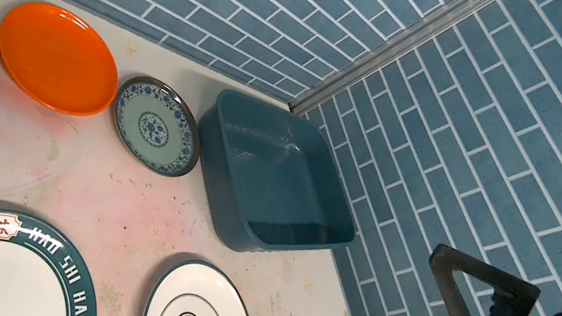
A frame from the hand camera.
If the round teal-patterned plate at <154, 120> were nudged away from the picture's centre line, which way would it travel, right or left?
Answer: left
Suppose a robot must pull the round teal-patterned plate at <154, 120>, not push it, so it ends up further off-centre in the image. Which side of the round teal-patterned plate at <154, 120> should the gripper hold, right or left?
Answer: left
